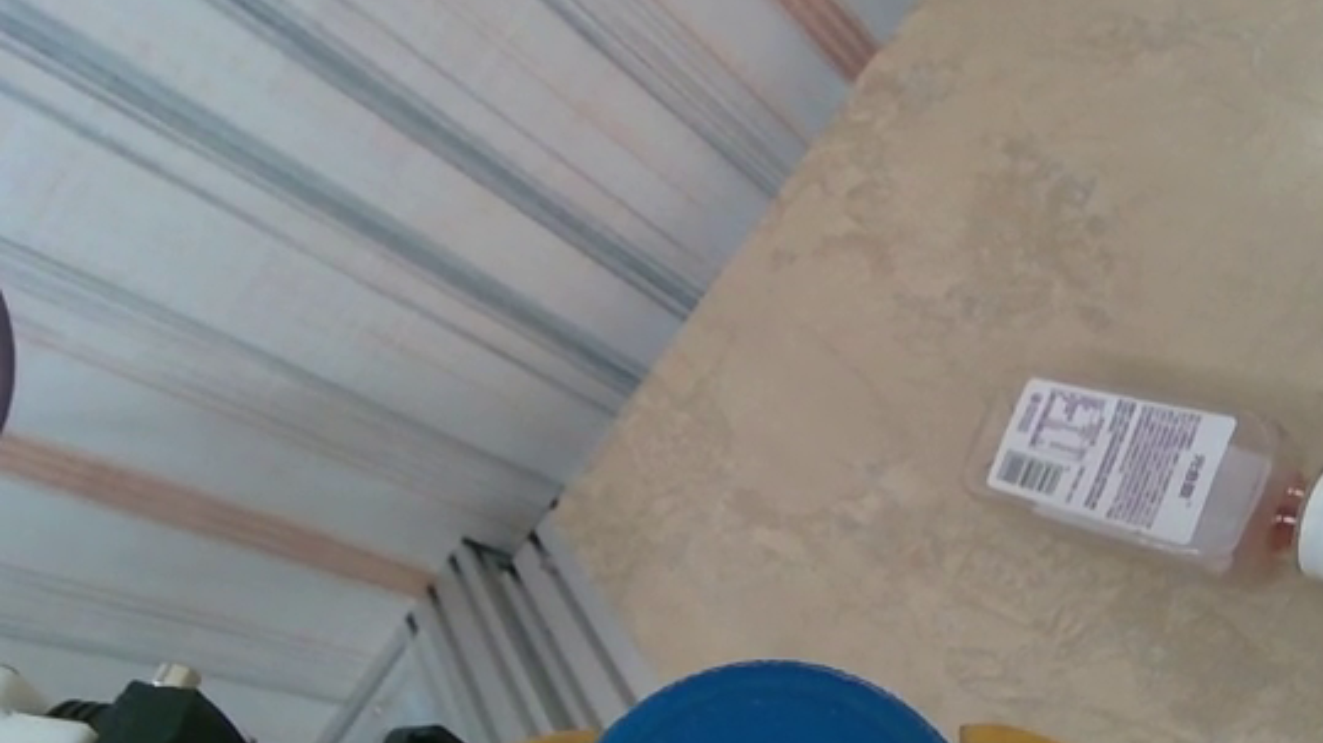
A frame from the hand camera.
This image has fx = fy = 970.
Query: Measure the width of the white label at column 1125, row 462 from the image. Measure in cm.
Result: About 5.1 cm.
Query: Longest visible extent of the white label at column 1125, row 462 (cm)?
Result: About 8.9 cm.
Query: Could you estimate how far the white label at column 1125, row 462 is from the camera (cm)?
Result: About 38.2 cm.
